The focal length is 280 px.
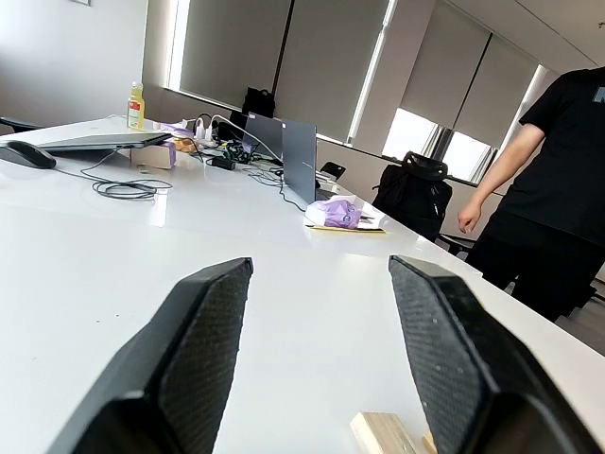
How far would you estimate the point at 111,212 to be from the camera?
0.458 metres

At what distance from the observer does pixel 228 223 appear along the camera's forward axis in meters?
0.561

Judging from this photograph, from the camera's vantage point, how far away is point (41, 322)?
0.765 ft

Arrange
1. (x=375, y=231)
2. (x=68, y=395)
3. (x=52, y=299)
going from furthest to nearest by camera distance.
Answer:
(x=375, y=231) → (x=52, y=299) → (x=68, y=395)

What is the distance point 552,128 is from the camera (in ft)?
3.320

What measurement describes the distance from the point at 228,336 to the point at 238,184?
873 mm

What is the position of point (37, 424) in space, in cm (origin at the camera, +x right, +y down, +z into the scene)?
(-16.3, 10.5, 16.6)

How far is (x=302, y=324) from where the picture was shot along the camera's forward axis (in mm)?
329

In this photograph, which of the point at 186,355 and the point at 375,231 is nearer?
the point at 186,355

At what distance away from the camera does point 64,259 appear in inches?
12.43

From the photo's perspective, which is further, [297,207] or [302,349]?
[297,207]

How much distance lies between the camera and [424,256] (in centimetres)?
74.9

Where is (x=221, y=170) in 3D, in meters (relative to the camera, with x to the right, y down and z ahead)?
(-0.330, -0.270, 1.032)

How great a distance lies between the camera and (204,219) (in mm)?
548

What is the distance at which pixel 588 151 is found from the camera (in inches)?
36.45

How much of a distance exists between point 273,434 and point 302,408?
0.105ft

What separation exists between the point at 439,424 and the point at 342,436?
18.3 centimetres

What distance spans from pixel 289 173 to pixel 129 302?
0.832 meters

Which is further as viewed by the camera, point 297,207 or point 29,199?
point 297,207

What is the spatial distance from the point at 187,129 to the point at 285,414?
4.591 ft

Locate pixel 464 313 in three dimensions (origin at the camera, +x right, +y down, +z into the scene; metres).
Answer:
(0.033, 0.015, 0.062)

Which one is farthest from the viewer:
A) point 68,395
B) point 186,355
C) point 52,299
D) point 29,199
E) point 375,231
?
point 375,231

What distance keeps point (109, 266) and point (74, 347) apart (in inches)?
5.11
